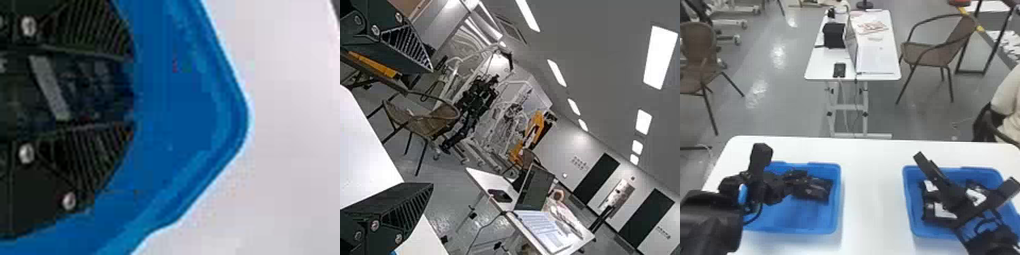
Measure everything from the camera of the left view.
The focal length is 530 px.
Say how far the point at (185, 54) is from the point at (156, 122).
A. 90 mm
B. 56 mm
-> B
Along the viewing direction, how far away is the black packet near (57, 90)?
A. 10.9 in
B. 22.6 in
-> A
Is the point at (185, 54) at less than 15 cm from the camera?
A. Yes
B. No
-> B
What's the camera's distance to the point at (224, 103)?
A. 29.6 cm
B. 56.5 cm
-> A
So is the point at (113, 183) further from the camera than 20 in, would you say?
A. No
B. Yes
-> A
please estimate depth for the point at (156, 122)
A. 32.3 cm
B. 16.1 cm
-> A
